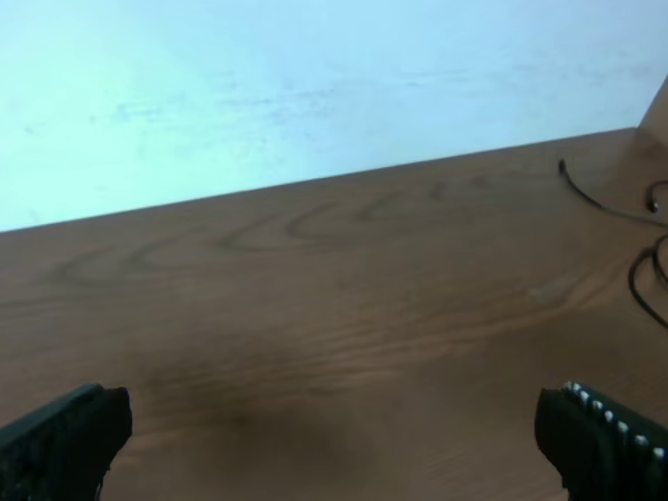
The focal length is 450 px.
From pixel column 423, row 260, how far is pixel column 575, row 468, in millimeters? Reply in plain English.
Pixel column 423, row 260 and pixel column 575, row 468 sit about 527 mm from each other.
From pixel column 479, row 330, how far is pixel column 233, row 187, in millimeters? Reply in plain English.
Pixel column 479, row 330 and pixel column 233, row 187 sit about 391 mm from each other.
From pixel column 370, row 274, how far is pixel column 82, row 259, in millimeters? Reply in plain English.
Pixel column 370, row 274 and pixel column 82, row 259 sit about 357 mm from each other.
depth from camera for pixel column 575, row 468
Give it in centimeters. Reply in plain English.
From the lens, pixel column 575, row 468 is about 8.7 cm away.
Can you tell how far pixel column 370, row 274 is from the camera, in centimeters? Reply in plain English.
Looking through the camera, pixel column 370, row 274 is about 58.0 cm away.
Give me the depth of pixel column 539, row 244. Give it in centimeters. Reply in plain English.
From the viewpoint of this photo, pixel column 539, row 244 is 65.3 cm away.
